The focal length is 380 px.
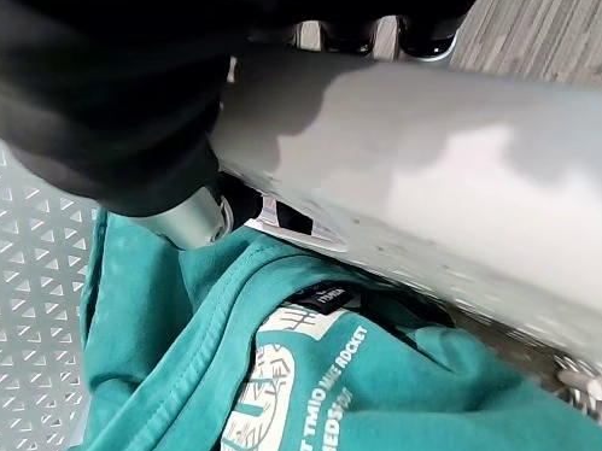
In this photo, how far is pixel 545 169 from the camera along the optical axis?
2.11 inches

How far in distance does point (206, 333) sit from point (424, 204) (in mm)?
112

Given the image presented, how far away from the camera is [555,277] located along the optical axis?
56mm

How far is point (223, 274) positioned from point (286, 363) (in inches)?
2.09

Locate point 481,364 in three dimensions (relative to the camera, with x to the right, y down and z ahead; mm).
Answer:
(54, 42, 114)

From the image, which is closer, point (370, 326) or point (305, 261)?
point (370, 326)

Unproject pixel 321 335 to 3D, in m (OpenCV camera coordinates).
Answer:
(0.007, 0.037, 0.127)

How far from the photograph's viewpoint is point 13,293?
190 mm

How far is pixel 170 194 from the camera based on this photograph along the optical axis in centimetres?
8.3

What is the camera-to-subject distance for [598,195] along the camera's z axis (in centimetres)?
5.1

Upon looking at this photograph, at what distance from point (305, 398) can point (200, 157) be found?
0.254 ft

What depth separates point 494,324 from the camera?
0.119 metres

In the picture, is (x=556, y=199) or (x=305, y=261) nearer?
(x=556, y=199)

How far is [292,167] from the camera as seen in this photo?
0.075 m

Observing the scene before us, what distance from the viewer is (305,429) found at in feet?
0.361

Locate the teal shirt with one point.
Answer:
(333, 399)

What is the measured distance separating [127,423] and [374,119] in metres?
0.135

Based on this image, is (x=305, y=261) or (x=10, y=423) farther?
(x=10, y=423)
